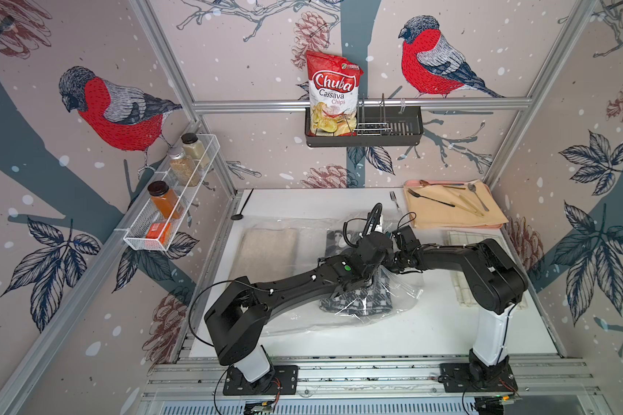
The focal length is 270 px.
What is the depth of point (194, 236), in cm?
98.8
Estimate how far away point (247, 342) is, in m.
0.44
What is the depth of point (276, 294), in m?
0.48
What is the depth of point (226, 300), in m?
0.46
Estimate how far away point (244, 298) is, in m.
0.48
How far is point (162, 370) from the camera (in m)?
0.78
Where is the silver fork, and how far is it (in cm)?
(393, 196), 120.5 cm
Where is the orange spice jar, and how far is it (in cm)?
(165, 202), 68.2 cm
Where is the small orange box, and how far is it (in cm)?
(162, 229), 65.2 cm
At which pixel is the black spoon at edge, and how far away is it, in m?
(238, 217), 1.141 m
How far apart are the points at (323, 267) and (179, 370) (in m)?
0.59
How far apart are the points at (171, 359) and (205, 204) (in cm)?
55.7
